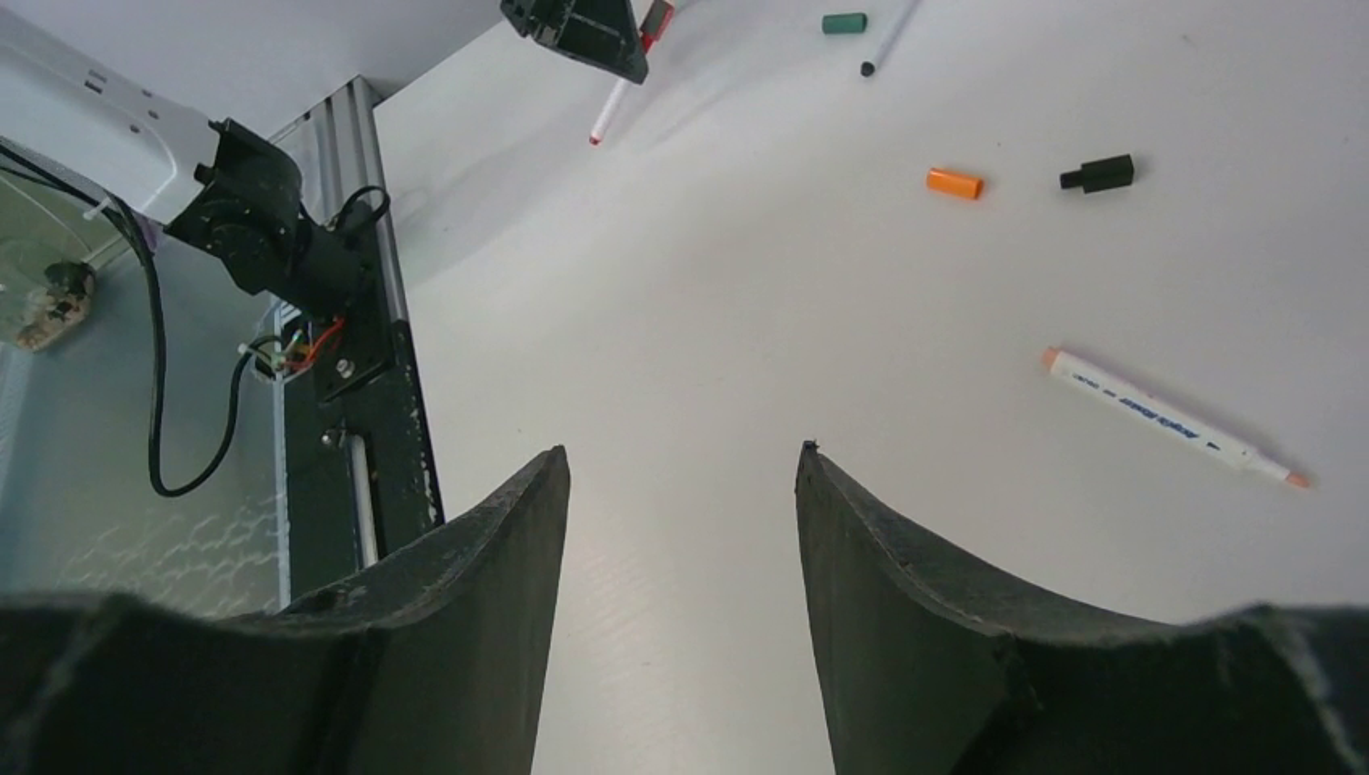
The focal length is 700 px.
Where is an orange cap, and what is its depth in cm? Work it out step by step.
Position in the image: (948, 181)
Opposite edges: (927, 176), (980, 190)
Apparent size = sqrt((980 - 927)^2 + (190 - 176)^2) = 55 px
Real size ≈ 3.1 cm
Distance = focal length * real size / apparent size = 700 * 3.1 / 55 = 39.5 cm
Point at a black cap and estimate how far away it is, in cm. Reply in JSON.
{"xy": [1109, 173], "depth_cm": 36.3}
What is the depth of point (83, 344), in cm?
72.4
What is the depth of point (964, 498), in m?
0.331
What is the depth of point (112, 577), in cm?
54.3
